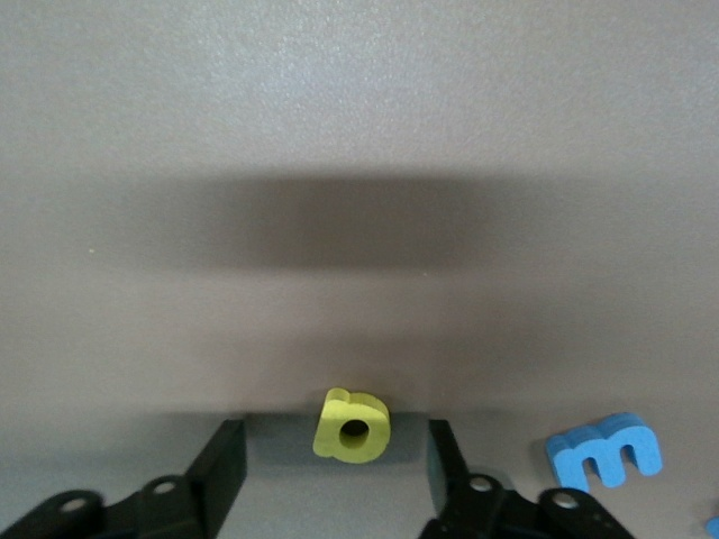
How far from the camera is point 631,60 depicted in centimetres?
12.0

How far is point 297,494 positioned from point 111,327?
3.54 inches

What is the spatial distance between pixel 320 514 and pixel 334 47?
162mm

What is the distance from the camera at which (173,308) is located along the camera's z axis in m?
0.139

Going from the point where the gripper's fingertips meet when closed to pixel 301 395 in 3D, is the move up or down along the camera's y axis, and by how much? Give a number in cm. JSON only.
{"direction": "up", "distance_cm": 2.0}

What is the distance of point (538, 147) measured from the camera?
0.127m

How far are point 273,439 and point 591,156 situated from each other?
5.51 inches

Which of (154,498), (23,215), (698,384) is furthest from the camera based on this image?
(698,384)

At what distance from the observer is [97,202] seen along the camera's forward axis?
12.8cm

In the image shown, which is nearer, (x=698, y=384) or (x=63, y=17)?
(x=63, y=17)

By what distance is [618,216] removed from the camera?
0.134 m

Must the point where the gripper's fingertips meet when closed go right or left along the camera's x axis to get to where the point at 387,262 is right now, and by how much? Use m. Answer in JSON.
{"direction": "right", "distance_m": 0.018}

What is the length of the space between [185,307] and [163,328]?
11 millimetres

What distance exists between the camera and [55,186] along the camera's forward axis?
0.126m

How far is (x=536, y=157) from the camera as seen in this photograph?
0.128m

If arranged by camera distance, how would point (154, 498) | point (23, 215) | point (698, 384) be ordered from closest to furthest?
point (154, 498), point (23, 215), point (698, 384)

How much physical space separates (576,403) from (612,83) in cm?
10.5

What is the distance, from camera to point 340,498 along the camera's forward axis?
164mm

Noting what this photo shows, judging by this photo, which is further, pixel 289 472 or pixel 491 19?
pixel 289 472

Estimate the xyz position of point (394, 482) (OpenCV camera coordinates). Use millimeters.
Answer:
(12, 78, 163)

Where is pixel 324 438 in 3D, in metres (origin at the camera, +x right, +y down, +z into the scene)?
(-0.013, 0.056, 0.147)

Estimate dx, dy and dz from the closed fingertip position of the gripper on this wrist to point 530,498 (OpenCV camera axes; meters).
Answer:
(0.075, 0.024, 0.003)

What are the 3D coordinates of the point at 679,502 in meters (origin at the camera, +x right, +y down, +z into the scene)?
(0.124, 0.089, 0.169)

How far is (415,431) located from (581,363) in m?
0.063

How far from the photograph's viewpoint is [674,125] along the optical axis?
0.413 ft

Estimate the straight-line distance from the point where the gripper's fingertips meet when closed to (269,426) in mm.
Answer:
27
